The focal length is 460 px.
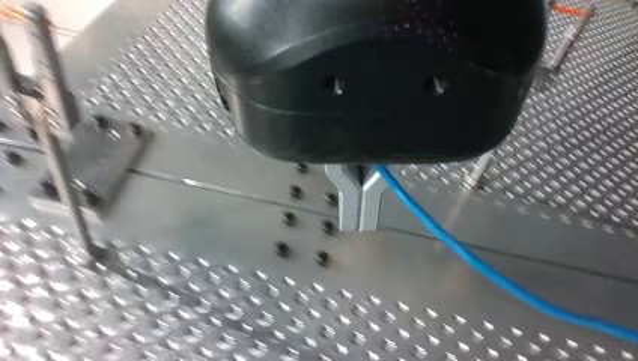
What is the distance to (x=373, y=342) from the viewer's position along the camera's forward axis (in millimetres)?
294

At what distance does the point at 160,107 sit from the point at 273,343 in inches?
9.82

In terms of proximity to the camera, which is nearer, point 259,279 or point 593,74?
point 259,279

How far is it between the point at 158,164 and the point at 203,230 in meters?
0.077

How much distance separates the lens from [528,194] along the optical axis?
0.426 metres

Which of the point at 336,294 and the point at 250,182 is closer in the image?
the point at 336,294

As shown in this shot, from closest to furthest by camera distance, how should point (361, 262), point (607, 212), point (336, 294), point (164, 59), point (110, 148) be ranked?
point (336, 294) < point (361, 262) < point (110, 148) < point (607, 212) < point (164, 59)

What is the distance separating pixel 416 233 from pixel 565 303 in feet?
0.395

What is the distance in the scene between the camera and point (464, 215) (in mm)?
392

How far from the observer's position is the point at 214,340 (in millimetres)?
276

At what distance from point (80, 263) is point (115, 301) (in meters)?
0.038

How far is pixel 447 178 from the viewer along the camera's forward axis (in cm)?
42.3

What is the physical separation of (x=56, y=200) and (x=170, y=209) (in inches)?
3.01

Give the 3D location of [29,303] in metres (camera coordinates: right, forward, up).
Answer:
(-0.176, 0.274, -0.065)

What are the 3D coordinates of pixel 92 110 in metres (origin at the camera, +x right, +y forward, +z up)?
(-0.201, 0.399, 0.073)

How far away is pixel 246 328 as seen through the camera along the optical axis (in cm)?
28.6

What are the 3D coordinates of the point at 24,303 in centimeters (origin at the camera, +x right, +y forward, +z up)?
(-17.9, 27.4, -6.5)

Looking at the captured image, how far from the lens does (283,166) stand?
0.393 metres

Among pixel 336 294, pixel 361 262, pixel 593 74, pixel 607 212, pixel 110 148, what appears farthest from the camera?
pixel 593 74

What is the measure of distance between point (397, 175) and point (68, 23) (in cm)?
162.5

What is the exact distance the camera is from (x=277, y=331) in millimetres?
287

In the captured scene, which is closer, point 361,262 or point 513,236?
point 361,262

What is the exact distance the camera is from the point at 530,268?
364mm
